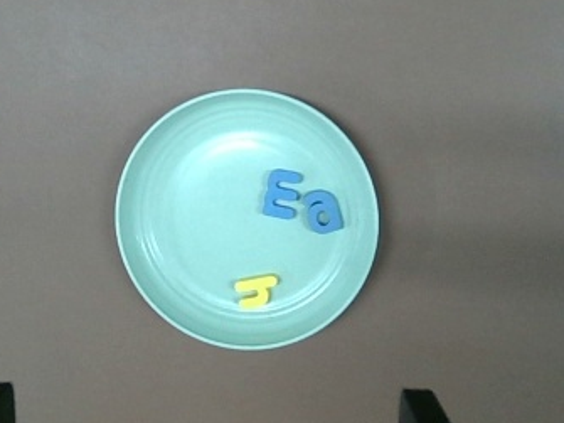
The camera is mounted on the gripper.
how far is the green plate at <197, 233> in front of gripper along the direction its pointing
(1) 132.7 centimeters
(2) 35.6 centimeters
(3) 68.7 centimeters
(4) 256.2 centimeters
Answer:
2
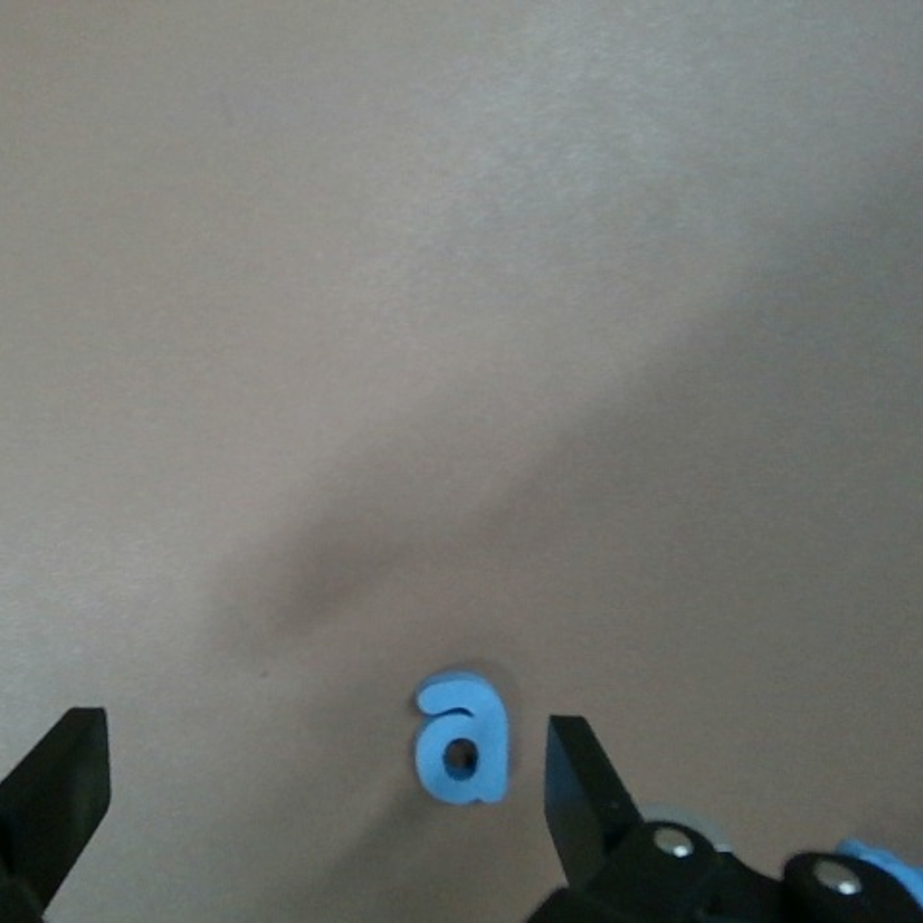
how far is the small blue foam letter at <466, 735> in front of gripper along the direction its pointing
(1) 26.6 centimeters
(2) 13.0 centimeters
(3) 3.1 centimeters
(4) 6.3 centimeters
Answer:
3
